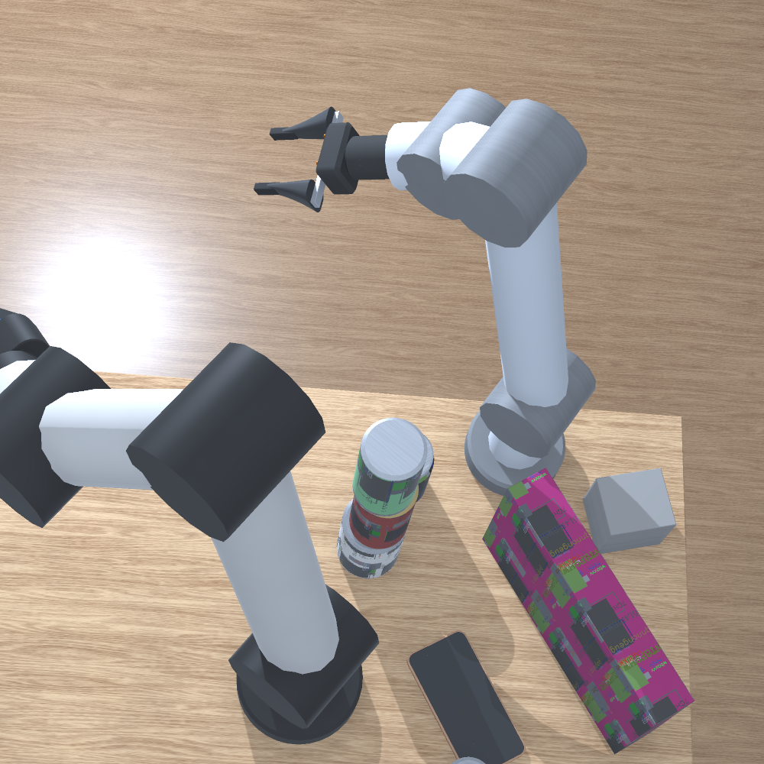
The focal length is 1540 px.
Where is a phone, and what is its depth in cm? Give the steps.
Position in the image: (465, 700)
Endpoints: (436, 720), (495, 689)
Size in pixels = √((495 - 436)² + (720 - 689)²) = 67 px
Actual size ≈ 7.7 cm
Distance from the camera = focal length · actual size / size in pixels = 1540 · 7.7 / 67 = 177.0 cm
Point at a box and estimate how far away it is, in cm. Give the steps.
Position in the image: (584, 613)
Endpoints: (505, 492), (655, 728)
Size in pixels = √((655 - 505)² + (728 - 492)²) = 280 px
Actual size ≈ 29.6 cm
Distance from the camera = focal length · actual size / size in pixels = 1540 · 29.6 / 280 = 162.8 cm
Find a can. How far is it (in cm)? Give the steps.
Position in the image: (389, 466)
Endpoints: (357, 459), (420, 474)
Size in pixels = √((420 - 357)² + (474 - 459)²) = 65 px
Actual size ≈ 6.4 cm
Distance from the camera = focal length · actual size / size in pixels = 1540 · 6.4 / 65 = 151.6 cm
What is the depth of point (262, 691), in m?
1.617
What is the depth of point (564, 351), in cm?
164.3
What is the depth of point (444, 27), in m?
2.943
